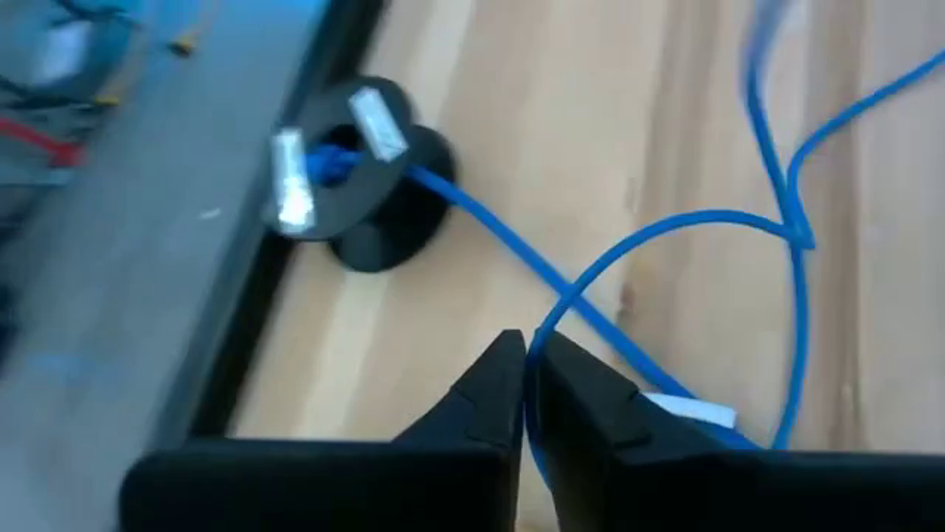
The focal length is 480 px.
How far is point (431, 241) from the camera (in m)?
0.177
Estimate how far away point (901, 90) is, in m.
0.130
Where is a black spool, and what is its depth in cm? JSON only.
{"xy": [378, 212], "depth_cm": 15.6}
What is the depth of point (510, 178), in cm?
17.4
